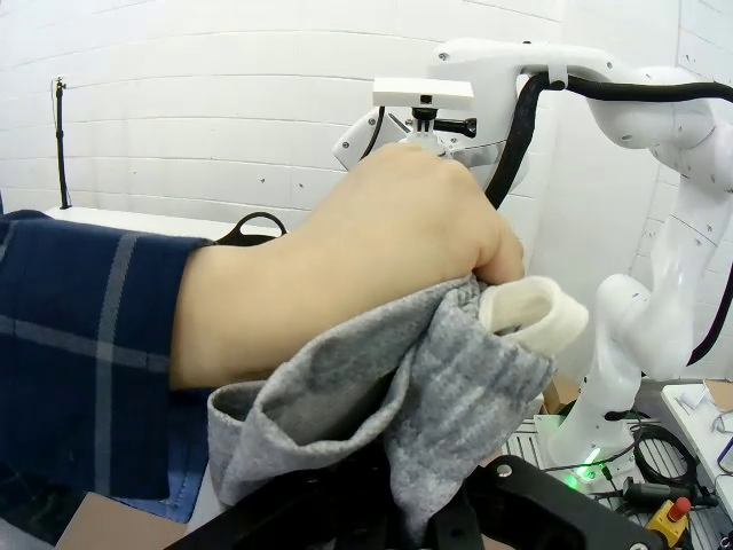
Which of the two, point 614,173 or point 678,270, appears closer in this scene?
point 678,270

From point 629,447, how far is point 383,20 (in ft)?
5.327

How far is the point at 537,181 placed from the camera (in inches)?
61.17

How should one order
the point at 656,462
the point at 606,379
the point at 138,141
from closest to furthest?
the point at 606,379 < the point at 656,462 < the point at 138,141

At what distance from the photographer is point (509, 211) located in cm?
162.1

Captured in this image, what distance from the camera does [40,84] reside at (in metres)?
1.506

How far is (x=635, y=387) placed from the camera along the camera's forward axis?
24.71 inches

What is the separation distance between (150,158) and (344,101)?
92.1cm

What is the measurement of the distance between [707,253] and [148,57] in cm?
202.7

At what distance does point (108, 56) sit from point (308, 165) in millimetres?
1141

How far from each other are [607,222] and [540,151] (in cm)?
45.2

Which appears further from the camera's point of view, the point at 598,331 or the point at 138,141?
the point at 138,141

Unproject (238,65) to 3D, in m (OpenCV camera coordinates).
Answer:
(-0.519, -0.882, 1.505)

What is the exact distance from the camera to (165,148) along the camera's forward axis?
164.9 centimetres

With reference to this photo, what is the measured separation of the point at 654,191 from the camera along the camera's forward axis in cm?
149.8

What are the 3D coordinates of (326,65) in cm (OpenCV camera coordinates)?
(-14.8, -84.9, 149.7)

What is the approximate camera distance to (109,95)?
5.084 ft

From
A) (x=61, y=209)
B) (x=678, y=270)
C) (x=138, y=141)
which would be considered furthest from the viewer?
(x=138, y=141)

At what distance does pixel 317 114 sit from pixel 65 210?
1.137 meters

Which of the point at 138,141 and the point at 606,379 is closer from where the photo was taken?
the point at 606,379

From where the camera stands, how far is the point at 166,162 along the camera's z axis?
1.672m

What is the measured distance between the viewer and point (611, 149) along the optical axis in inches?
57.04

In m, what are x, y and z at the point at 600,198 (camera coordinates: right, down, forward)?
(1.005, -0.341, 1.540)
